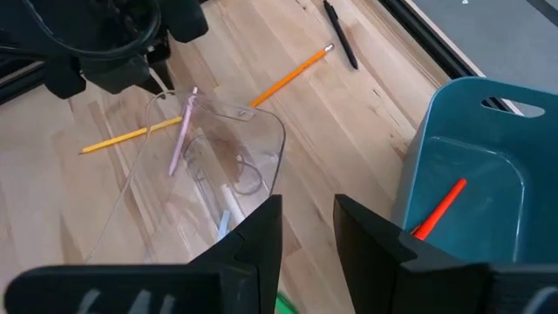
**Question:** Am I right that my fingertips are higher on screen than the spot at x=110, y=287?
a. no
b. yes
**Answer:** b

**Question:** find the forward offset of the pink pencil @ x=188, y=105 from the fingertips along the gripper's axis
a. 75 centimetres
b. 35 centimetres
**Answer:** b

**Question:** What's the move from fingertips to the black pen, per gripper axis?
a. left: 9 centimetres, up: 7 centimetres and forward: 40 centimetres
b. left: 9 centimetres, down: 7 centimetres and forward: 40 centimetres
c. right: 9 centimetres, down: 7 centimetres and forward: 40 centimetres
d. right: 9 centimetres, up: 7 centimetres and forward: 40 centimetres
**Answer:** d

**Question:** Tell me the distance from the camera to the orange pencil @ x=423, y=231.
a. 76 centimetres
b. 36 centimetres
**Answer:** b

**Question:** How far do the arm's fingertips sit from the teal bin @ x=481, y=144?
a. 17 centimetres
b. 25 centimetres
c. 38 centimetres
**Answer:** c

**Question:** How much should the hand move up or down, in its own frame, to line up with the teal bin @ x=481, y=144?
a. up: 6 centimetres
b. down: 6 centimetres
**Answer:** b

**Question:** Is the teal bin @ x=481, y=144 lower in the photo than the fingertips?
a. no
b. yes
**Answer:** a

